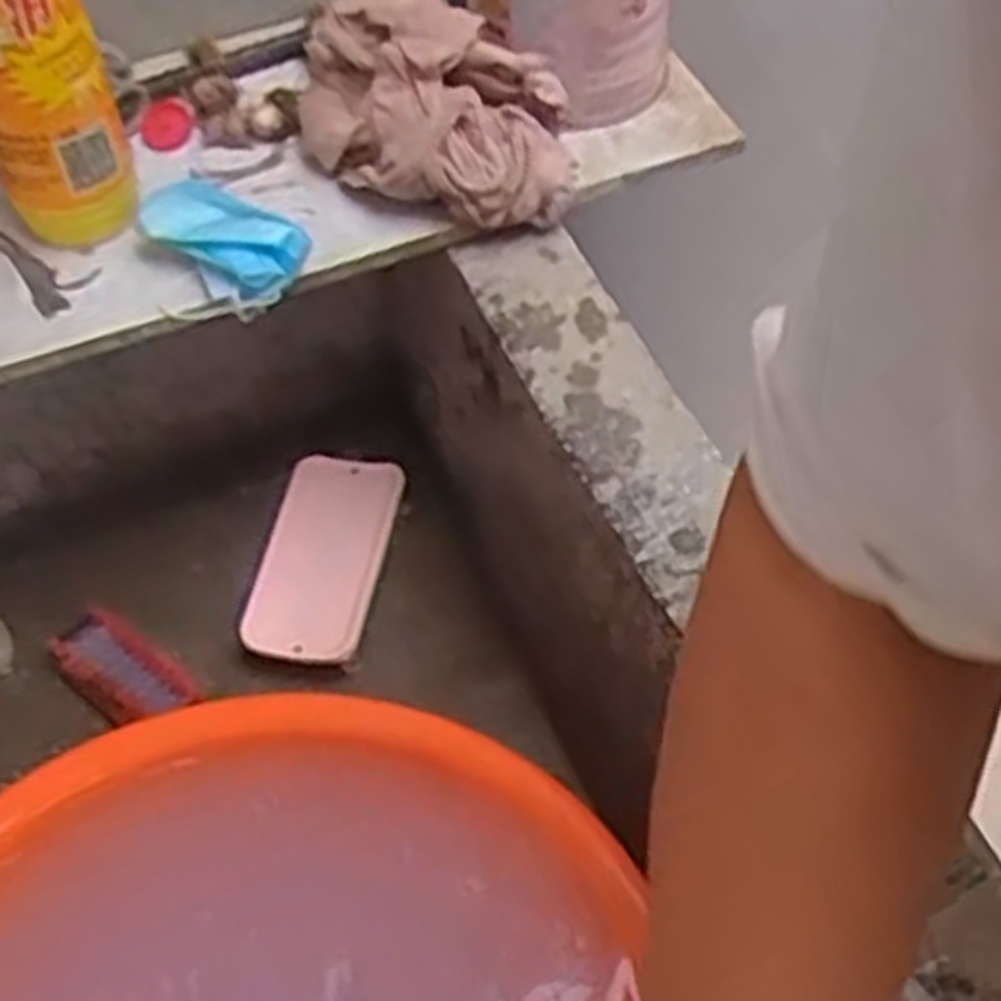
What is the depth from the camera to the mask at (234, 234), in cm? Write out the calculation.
Edge pixels: (141, 202), (298, 280)
Real size across the line of sight ≈ 7.9 cm
Size in the image = √((298 - 141)² + (280 - 202)²) = 175 px
Focal length ≈ 1330 px
Distance from the camera = focal length · real size / size in the image = 1330 · 7.9 / 175 = 60.0 cm
